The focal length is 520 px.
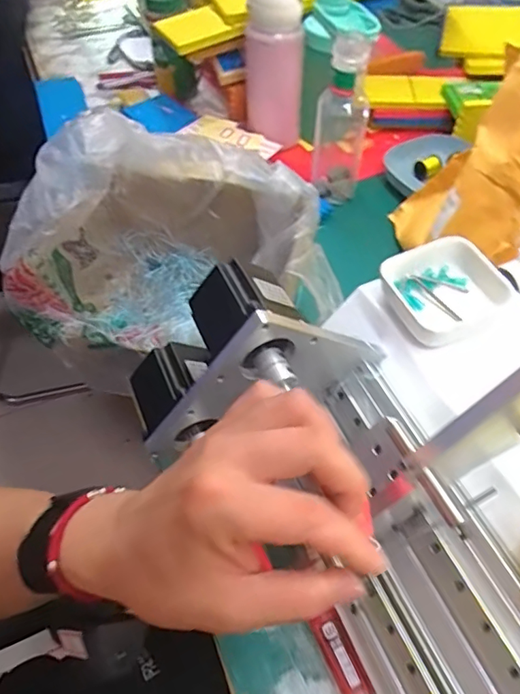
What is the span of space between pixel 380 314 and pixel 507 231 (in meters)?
0.182

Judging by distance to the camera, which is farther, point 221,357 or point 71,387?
point 71,387

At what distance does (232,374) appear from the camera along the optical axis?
336mm

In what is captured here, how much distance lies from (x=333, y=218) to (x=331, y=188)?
43 millimetres

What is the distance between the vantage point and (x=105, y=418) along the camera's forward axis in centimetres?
139.9

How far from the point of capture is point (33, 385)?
4.489ft

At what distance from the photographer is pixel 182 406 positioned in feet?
1.148

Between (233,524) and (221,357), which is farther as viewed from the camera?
(221,357)

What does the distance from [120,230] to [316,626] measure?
0.429 meters

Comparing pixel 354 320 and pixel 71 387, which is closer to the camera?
pixel 354 320

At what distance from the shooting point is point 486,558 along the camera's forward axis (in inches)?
11.95

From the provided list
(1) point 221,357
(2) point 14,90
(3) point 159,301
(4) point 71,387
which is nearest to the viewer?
(1) point 221,357

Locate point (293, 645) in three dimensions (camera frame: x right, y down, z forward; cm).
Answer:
(2.6, 23.0, 39.4)

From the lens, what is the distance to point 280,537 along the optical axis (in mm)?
225

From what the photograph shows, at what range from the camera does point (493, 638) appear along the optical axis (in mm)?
293

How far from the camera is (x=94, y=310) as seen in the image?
553 millimetres

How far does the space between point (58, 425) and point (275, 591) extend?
4.167ft

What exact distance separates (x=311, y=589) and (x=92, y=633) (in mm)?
144

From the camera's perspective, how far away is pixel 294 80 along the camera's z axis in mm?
729

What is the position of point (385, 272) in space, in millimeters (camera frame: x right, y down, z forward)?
(99, -59, 408)

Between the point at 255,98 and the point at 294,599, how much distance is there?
27.81 inches

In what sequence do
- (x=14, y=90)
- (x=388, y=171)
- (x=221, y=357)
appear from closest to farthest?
(x=221, y=357)
(x=388, y=171)
(x=14, y=90)

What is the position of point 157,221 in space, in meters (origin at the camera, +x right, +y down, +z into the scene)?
(-0.112, -0.138, 0.575)
